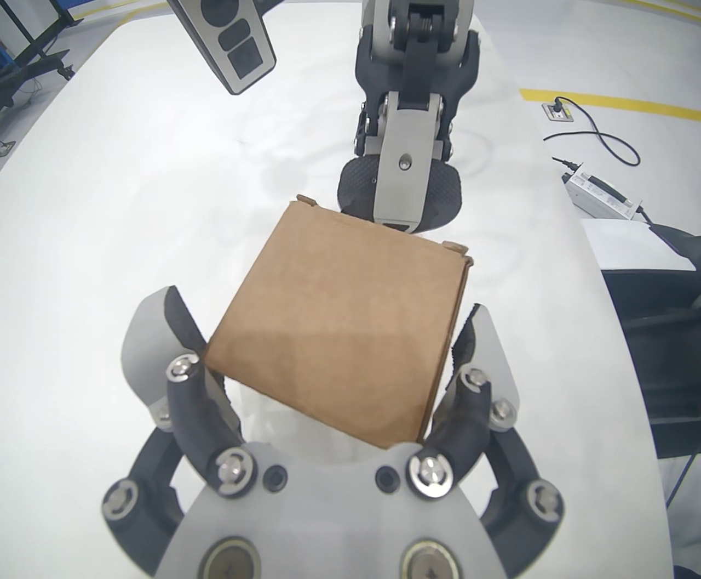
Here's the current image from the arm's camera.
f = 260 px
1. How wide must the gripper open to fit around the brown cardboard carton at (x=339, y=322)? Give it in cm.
8.2
